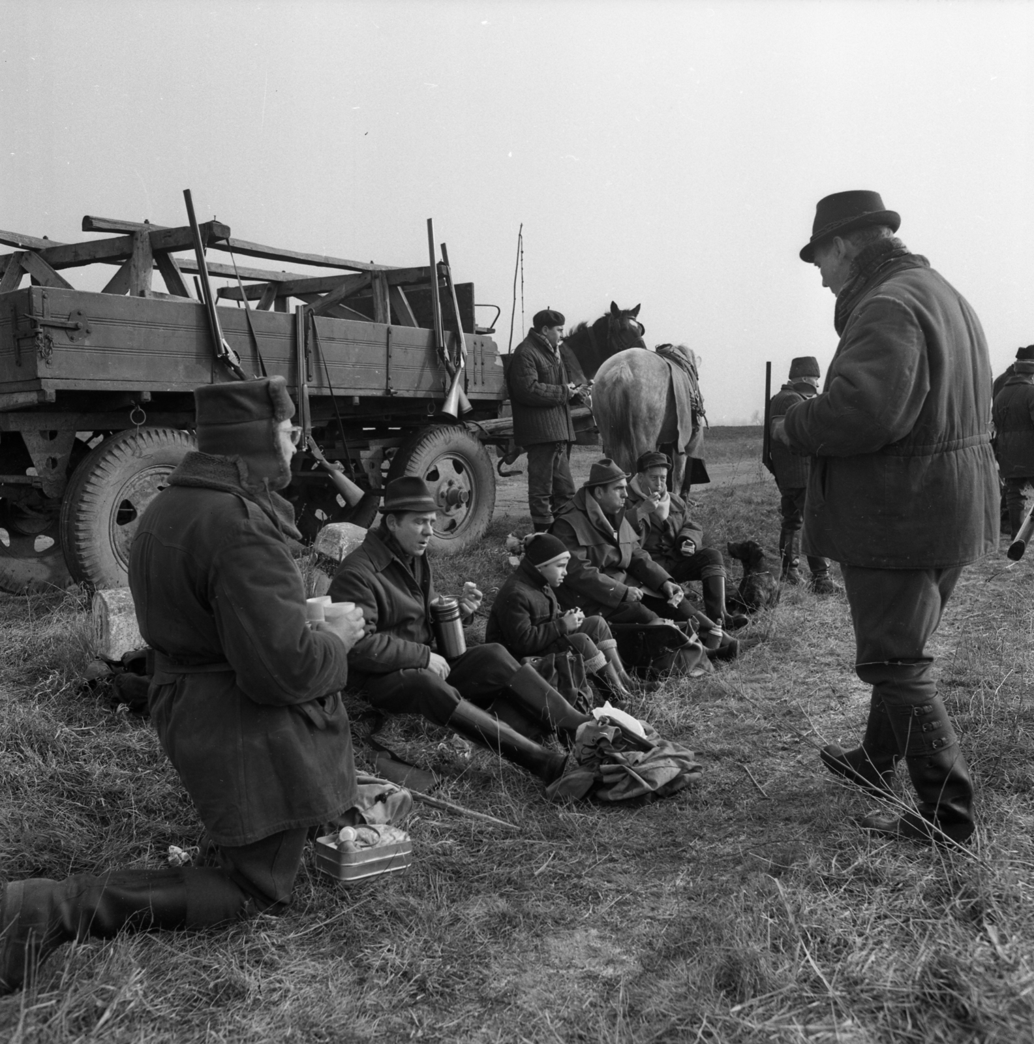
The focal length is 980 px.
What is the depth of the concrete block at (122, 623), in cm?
473.8
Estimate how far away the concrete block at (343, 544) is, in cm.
650.4
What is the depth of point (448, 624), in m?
4.12
